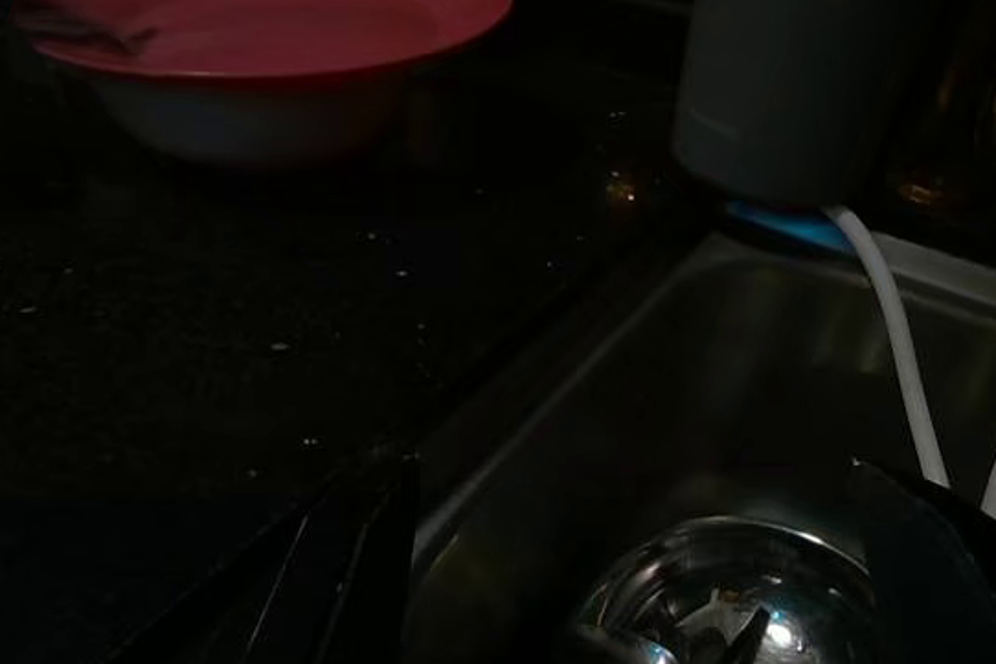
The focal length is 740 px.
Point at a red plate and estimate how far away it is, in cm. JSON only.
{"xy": [239, 8], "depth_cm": 38.9}
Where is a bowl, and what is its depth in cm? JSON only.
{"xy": [684, 589], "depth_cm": 40.7}
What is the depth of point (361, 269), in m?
0.29
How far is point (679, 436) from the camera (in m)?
0.45
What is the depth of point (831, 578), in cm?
39.9
